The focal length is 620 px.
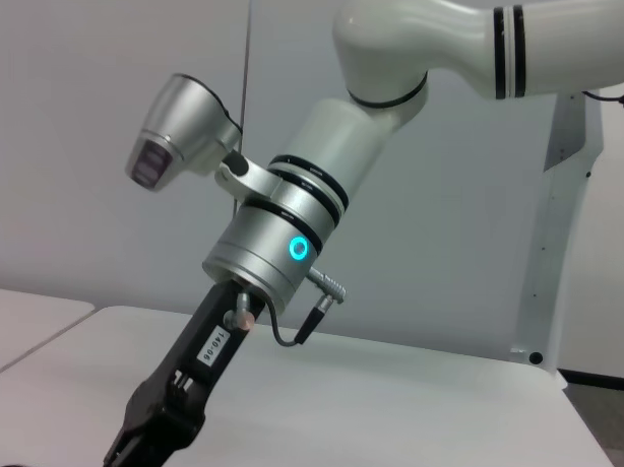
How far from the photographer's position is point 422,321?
0.81 m

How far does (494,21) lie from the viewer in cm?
40.5

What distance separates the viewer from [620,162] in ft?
8.26

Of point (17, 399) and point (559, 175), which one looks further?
point (559, 175)

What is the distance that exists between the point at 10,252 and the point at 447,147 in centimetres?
60.2

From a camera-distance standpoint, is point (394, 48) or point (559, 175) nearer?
point (394, 48)

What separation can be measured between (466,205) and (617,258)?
6.860 feet

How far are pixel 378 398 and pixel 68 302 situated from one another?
43.8 centimetres

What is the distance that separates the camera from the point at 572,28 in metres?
0.40

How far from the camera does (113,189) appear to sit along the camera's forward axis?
32.44 inches

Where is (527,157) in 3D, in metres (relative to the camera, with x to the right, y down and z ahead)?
(0.262, -0.092, 0.762)

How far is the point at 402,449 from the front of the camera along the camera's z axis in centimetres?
53.9

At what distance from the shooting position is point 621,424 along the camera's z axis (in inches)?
93.89

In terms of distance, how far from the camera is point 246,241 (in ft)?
1.28

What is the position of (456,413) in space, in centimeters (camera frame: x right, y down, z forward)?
(14.3, 17.9, 61.8)

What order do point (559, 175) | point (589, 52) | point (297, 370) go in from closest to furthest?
point (589, 52)
point (297, 370)
point (559, 175)

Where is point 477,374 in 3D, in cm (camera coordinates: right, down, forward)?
(19.1, 16.4, 72.4)

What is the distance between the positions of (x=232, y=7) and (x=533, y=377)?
573 millimetres

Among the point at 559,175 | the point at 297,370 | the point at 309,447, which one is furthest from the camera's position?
the point at 559,175

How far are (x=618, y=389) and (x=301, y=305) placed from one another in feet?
7.83

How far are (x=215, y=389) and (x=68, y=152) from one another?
40.3 centimetres

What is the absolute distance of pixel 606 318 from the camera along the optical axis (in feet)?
8.61

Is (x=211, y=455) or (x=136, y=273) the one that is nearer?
(x=211, y=455)
